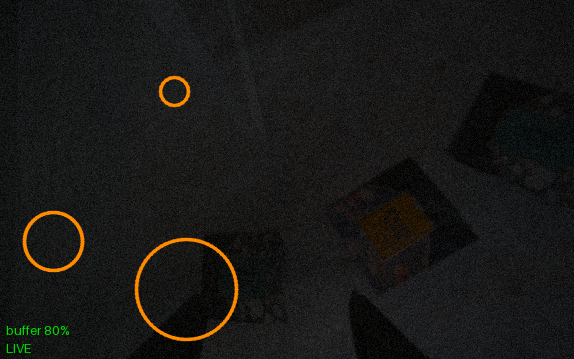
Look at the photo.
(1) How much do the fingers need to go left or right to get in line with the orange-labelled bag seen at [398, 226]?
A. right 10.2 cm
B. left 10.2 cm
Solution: A
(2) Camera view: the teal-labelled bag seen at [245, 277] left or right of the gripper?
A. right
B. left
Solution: B
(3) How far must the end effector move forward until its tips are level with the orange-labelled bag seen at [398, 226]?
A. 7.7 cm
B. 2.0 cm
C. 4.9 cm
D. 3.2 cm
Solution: A
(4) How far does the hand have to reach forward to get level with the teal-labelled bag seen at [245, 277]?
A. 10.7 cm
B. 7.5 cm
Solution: B
